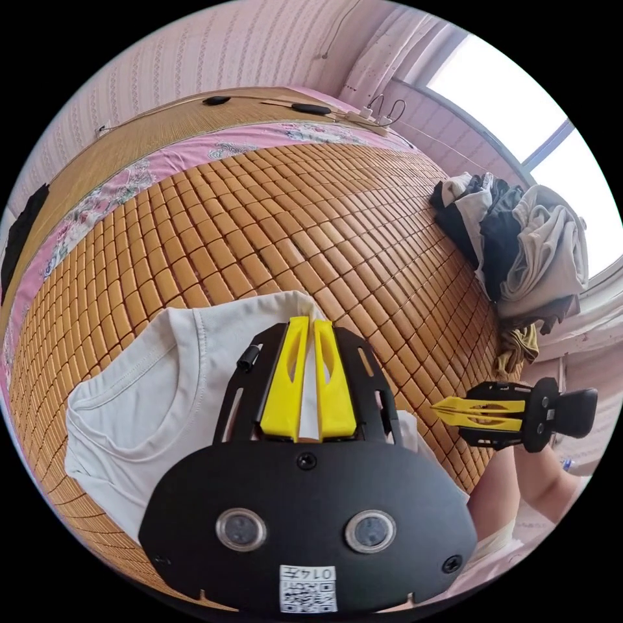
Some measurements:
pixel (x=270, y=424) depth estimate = 6.1 cm
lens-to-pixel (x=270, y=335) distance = 10.1 cm
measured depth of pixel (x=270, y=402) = 6.9 cm
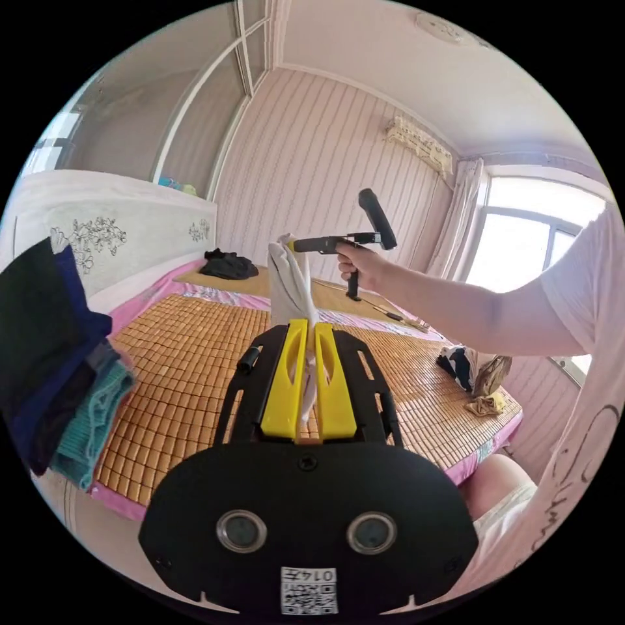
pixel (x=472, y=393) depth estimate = 75.4 cm
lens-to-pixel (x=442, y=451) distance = 43.3 cm
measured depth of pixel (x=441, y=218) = 212.3 cm
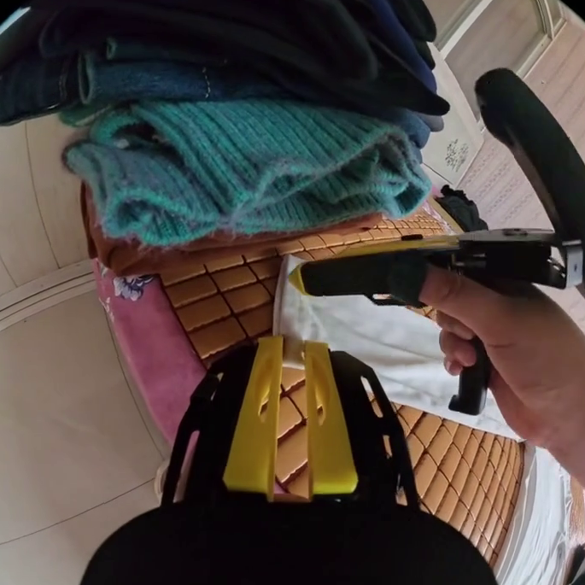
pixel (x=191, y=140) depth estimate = 11.2 cm
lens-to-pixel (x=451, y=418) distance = 24.8 cm
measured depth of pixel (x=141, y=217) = 9.7 cm
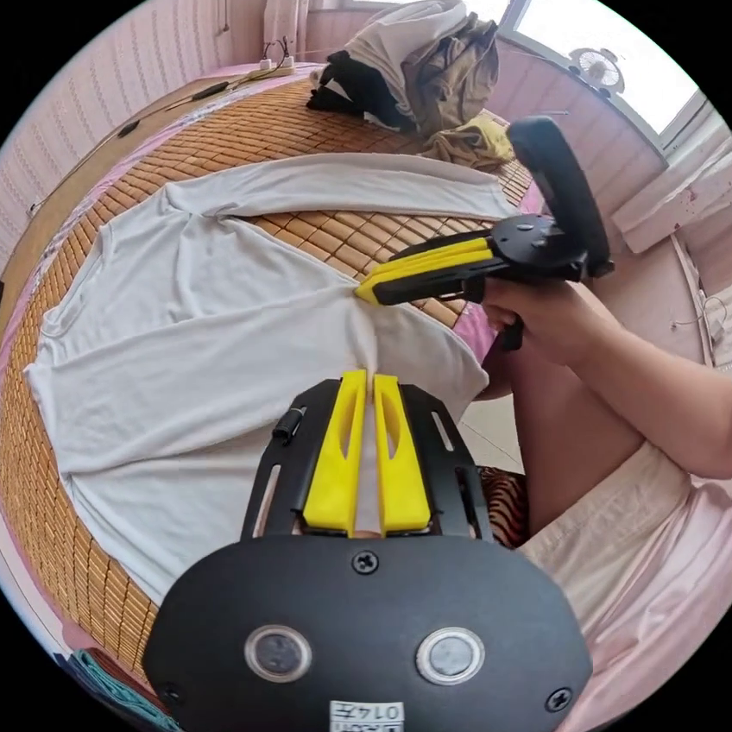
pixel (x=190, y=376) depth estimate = 21.2 cm
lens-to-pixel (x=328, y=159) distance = 29.7 cm
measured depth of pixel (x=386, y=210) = 28.3 cm
